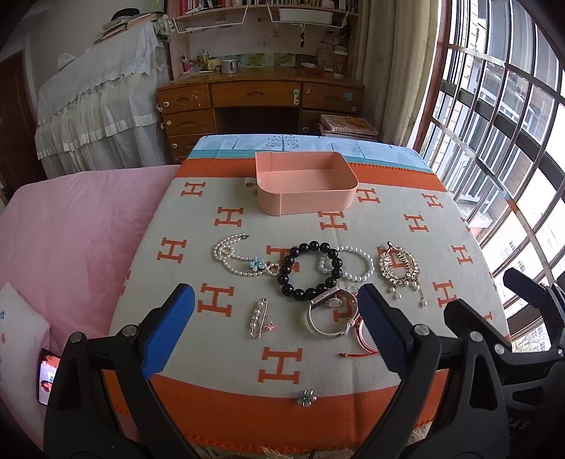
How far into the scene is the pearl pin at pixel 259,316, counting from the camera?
24.7 cm
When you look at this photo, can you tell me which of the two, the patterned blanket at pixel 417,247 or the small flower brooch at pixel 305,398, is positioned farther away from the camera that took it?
The patterned blanket
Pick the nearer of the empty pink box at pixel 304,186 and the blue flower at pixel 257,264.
The blue flower
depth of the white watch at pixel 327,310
25.3 cm
